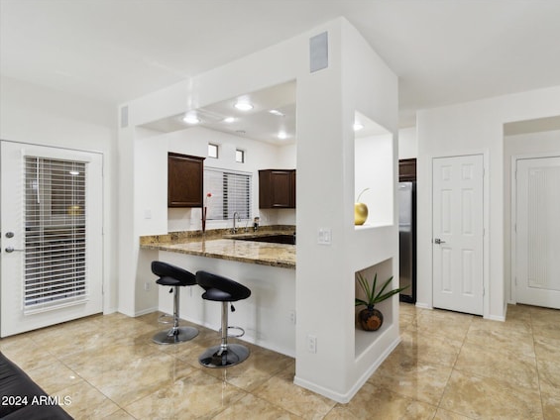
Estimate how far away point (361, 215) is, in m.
3.020
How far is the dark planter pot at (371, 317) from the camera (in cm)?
295.5
